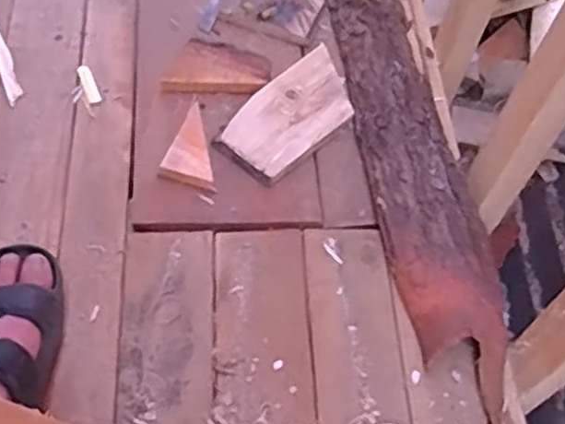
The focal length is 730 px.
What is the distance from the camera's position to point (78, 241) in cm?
71.8

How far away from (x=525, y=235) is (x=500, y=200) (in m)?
0.626

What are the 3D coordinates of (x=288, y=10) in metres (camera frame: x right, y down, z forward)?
(0.007, -0.240, 0.873)

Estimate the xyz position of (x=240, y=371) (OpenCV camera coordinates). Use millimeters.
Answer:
(-38, 143, 661)

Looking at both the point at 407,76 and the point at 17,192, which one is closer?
the point at 17,192

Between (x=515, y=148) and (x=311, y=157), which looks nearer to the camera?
(x=515, y=148)

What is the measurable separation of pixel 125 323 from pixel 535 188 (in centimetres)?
93.1

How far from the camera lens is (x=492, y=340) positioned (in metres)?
0.666

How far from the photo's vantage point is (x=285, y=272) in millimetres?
722

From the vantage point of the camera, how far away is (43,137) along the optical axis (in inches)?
30.28

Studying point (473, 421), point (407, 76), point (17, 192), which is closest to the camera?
point (473, 421)

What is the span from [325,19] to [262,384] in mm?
450

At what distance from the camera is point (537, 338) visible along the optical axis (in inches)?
25.00

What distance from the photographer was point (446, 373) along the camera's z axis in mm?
676

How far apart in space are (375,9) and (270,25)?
0.414 ft

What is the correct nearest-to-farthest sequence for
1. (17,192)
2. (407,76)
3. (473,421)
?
1. (473,421)
2. (17,192)
3. (407,76)

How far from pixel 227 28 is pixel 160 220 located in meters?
0.268

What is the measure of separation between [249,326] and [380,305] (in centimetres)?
12.9

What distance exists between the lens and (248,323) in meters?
0.689

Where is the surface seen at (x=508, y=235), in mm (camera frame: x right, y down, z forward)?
(389, 40, 1269)

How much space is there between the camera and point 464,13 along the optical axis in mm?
801

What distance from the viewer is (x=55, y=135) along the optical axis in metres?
0.772
